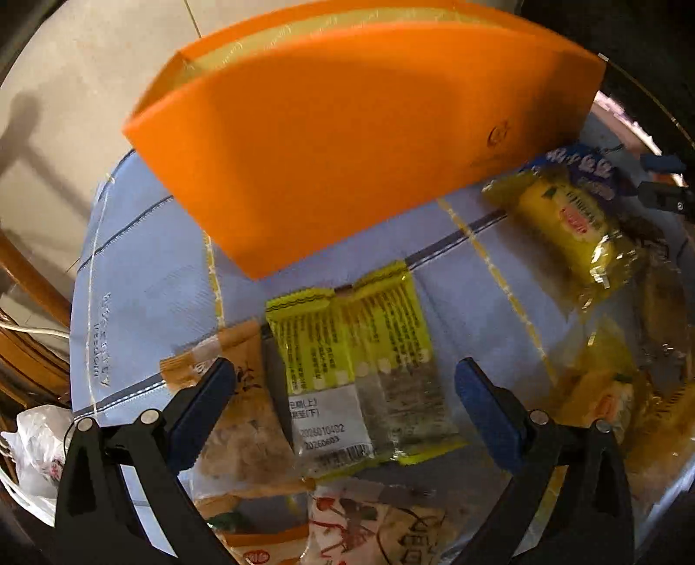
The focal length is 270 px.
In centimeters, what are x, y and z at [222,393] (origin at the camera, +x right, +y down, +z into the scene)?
(-4.9, 4.2, 9.3)

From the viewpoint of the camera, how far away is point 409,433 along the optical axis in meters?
0.10

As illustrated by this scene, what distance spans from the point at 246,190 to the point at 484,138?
0.417 ft

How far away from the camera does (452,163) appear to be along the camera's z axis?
12.9 cm

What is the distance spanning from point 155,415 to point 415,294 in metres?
0.13

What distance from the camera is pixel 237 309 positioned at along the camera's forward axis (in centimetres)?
14.5

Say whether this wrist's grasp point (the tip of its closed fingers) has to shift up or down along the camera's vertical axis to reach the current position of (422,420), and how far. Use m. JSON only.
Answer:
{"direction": "down", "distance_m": 0.024}

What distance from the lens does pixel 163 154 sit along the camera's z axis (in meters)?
0.06

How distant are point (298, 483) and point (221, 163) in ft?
0.43

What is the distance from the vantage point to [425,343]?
12.4cm

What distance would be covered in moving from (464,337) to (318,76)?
12.9 cm

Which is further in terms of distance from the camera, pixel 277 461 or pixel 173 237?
pixel 173 237

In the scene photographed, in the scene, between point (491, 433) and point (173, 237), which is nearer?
point (491, 433)

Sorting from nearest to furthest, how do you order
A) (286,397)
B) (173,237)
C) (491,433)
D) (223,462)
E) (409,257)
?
(491,433), (223,462), (286,397), (409,257), (173,237)

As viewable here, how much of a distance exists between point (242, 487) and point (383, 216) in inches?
6.23

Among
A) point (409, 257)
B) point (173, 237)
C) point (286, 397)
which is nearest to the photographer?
point (286, 397)

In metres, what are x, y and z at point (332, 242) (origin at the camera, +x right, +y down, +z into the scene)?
(-0.007, -0.026, 0.151)

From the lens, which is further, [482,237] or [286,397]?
[482,237]

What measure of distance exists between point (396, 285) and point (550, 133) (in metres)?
0.17

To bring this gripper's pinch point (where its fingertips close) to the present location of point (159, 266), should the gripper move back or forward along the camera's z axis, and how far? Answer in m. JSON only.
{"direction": "forward", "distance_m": 0.037}

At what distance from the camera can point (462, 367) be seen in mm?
96

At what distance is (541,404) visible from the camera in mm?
103

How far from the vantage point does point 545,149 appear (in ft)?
0.49

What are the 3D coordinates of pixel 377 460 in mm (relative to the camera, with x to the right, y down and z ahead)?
(15, 77, 102)

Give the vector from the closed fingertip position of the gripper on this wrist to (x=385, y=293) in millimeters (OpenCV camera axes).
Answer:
(21, -32, 5)

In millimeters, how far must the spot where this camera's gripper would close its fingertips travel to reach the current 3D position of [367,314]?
25

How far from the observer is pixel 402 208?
151 millimetres
